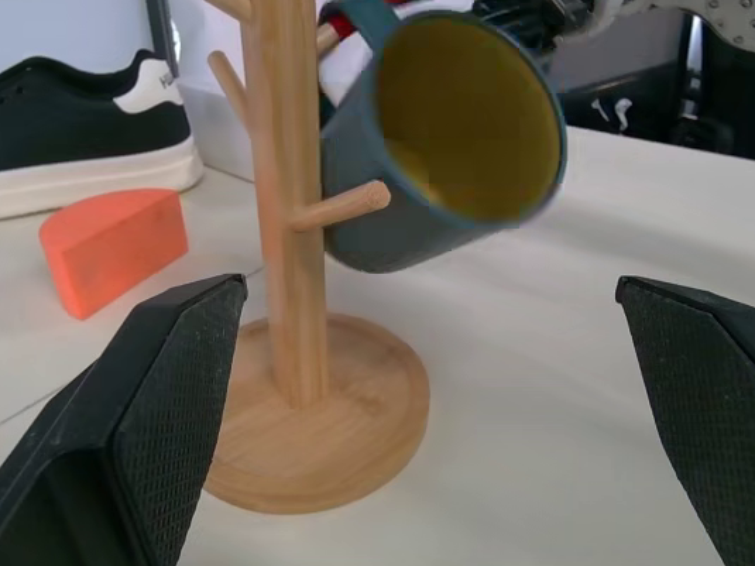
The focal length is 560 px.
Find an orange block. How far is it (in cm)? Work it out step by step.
Position in the image: (106, 243)
Edge pixels: (51, 270), (183, 225)
Span in pixels = √((183 − 51)² + (270 − 225)²) = 139 px
True span ≈ 9.2 cm
Depth = focal length × true span ÷ span in pixels = 560 × 9.2 ÷ 139 = 37.1 cm
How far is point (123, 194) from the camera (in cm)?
37.9
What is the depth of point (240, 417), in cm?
26.3
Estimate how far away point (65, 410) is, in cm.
6.2
